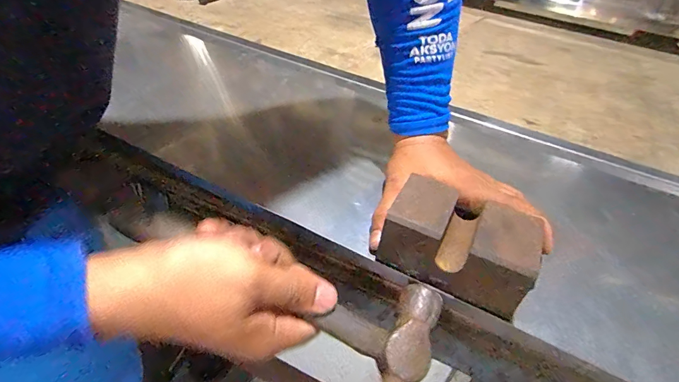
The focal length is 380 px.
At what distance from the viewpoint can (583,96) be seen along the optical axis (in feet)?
2.064

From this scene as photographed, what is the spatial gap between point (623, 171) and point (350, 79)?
383 millimetres

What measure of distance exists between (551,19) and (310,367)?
0.988 meters

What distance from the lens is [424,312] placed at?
269 mm

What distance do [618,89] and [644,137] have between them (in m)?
0.176

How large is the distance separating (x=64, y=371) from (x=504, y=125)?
2.245 feet

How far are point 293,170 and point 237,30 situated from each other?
0.283 metres

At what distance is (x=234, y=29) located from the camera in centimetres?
68.2

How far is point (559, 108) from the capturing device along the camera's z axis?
591 millimetres

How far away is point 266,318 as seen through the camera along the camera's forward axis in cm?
23.0

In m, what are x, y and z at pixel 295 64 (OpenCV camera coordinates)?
(-0.071, -0.203, 0.605)

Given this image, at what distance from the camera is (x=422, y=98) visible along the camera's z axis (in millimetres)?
363

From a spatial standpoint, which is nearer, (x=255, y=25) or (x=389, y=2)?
(x=389, y=2)

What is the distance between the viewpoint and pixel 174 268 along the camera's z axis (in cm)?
21.1

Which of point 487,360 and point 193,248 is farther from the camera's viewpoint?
point 487,360

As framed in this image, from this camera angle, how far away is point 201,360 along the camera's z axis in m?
0.924

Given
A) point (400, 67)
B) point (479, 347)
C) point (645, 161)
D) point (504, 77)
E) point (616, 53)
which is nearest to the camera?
point (479, 347)

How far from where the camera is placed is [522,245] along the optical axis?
0.264 meters

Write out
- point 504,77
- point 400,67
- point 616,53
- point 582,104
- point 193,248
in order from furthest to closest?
point 616,53 > point 504,77 > point 582,104 > point 400,67 > point 193,248

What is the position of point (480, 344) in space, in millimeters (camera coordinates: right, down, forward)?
(115, 126, 308)

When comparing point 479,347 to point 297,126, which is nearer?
point 479,347

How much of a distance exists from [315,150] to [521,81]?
383 mm

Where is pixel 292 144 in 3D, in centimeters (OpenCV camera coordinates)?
(-7.9, -7.7, 63.0)
